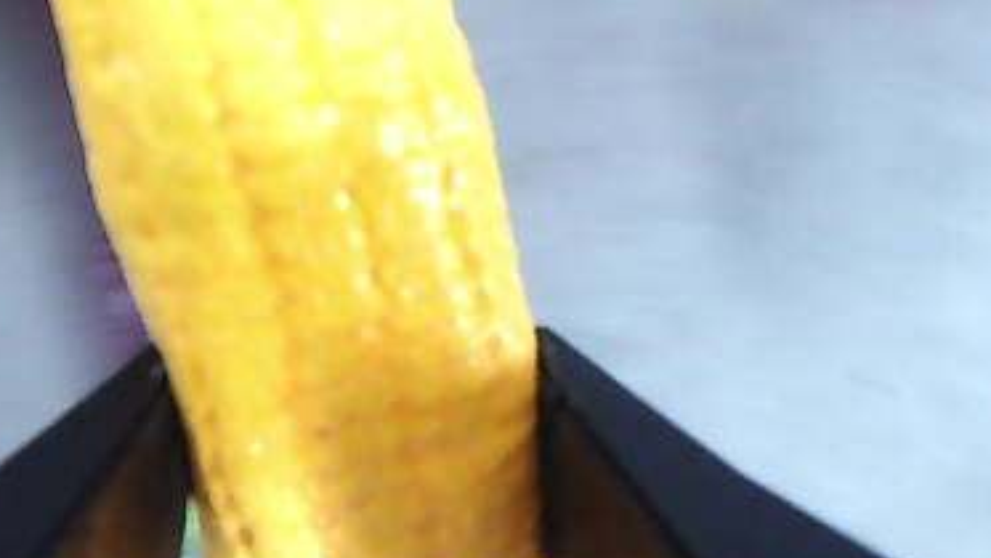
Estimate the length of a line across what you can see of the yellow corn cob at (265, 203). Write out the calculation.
Actual size: about 5.6 cm
Endpoints: (113, 238), (491, 153)
Size in pixels = sqrt((491 - 113)^2 + (238 - 153)^2) = 387 px
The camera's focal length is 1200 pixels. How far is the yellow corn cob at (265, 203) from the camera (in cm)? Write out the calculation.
Distance = focal length * actual size / size in pixels = 1200 * 5.6 / 387 = 17.4 cm
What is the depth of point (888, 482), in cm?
10.4
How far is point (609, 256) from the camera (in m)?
0.355
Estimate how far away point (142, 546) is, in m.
0.163
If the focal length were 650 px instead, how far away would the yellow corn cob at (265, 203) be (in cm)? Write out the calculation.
Distance = focal length * actual size / size in pixels = 650 * 5.6 / 387 = 9.4 cm
